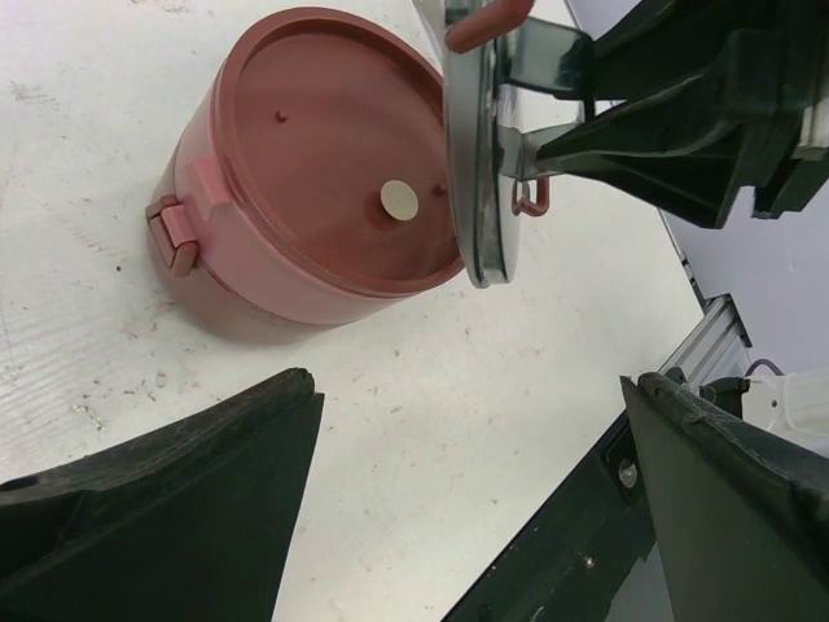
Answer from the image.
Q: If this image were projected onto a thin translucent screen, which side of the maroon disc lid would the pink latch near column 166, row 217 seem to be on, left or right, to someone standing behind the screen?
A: right
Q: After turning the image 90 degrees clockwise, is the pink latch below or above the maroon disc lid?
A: above
